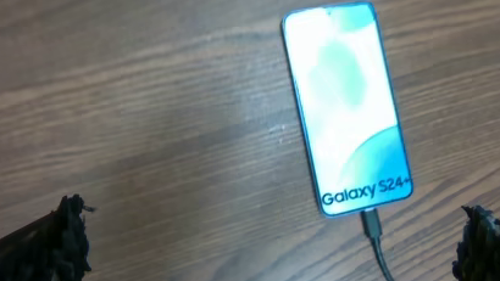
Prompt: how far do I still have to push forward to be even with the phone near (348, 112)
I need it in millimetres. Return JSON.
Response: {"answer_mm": 196}

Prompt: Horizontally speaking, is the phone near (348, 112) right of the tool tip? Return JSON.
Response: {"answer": true}

